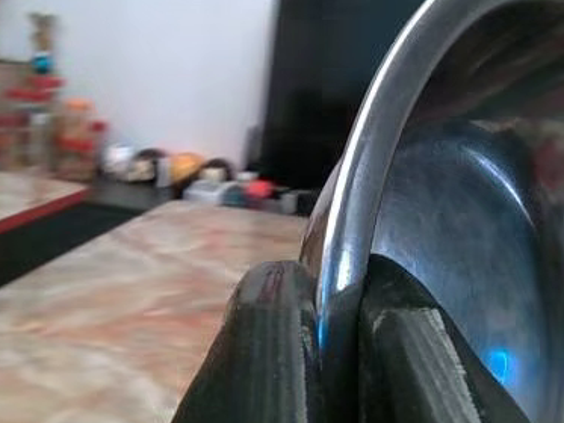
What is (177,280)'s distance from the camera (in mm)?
692

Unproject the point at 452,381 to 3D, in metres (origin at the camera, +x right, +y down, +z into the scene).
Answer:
(0.018, 0.018, 0.065)

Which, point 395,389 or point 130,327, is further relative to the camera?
point 130,327

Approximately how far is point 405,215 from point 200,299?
520 mm

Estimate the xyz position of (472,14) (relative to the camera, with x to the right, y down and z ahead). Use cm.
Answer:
(3.1, -3.2, 10.0)

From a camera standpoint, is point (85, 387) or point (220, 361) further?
point (85, 387)

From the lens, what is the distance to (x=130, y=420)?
413mm

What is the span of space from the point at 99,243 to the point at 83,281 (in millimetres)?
145

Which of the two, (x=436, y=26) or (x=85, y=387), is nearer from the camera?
(x=436, y=26)

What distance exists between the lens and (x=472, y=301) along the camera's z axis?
16.0cm

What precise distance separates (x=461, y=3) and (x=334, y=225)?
0.144ft

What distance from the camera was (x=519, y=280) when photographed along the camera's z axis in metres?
0.175

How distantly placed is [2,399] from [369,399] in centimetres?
42.1

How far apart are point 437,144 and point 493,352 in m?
0.060

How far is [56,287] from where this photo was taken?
0.626 metres

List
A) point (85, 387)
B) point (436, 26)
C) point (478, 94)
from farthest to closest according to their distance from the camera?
point (85, 387), point (478, 94), point (436, 26)

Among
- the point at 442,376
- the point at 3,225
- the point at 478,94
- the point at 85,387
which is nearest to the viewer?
the point at 442,376

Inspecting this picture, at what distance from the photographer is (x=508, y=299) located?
0.172 meters

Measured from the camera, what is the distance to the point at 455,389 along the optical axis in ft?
0.210

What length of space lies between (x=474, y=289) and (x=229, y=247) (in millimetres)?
691

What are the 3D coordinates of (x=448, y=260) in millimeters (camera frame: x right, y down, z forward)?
(41, 13, 153)

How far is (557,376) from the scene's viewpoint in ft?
0.603

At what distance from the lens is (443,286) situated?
15.1 centimetres
